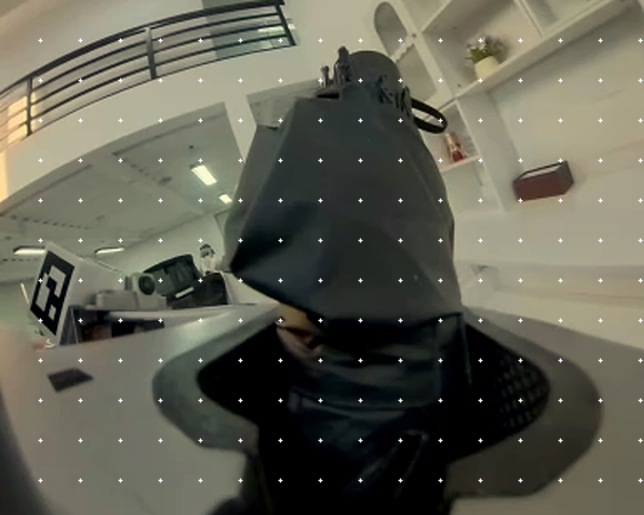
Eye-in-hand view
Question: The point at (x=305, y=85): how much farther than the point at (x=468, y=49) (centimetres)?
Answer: 173.4

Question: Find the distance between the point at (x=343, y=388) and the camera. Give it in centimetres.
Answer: 9.1

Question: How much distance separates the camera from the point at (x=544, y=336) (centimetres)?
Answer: 6.7

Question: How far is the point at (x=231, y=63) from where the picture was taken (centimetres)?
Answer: 210.6

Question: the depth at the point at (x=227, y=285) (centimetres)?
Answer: 144.2

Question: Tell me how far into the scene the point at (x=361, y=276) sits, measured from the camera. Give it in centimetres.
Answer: 8.3

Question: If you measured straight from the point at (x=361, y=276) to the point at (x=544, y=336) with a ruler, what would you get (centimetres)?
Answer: 6.5

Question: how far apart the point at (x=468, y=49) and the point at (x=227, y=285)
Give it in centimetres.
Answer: 165.1

